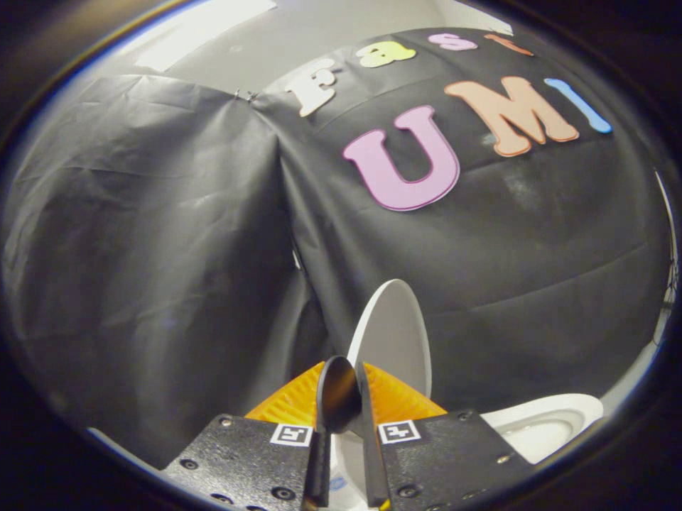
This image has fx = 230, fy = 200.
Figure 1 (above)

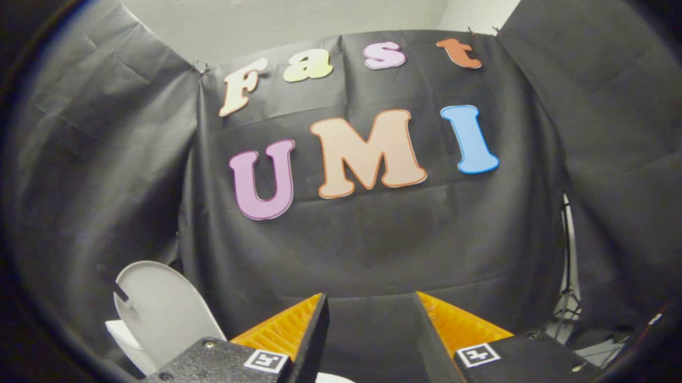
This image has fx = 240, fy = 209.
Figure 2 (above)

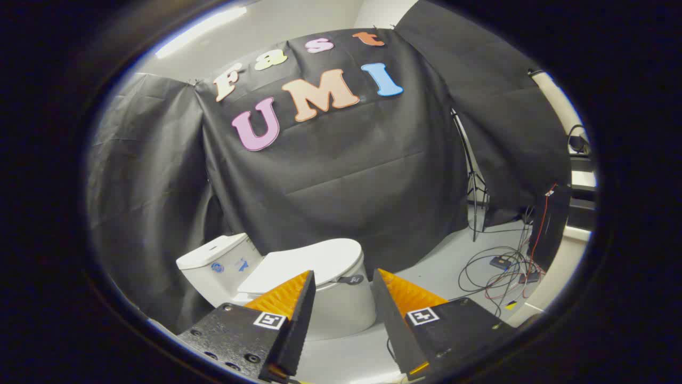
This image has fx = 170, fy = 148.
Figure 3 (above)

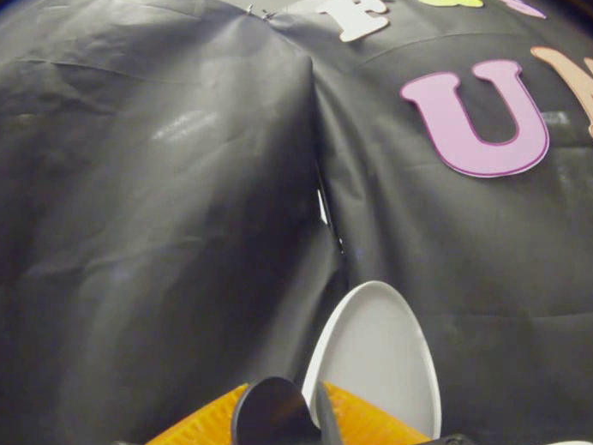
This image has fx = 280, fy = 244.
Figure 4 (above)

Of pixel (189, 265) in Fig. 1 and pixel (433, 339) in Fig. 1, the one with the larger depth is pixel (433, 339) in Fig. 1.
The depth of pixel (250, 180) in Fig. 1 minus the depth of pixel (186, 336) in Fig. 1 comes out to 29.4cm.
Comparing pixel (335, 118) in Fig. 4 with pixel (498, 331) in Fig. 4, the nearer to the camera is pixel (498, 331) in Fig. 4.
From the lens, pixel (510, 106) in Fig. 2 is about 67.1cm away.
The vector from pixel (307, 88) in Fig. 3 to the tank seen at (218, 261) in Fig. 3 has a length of 96.5cm.
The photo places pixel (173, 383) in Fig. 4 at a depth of 21.7cm.
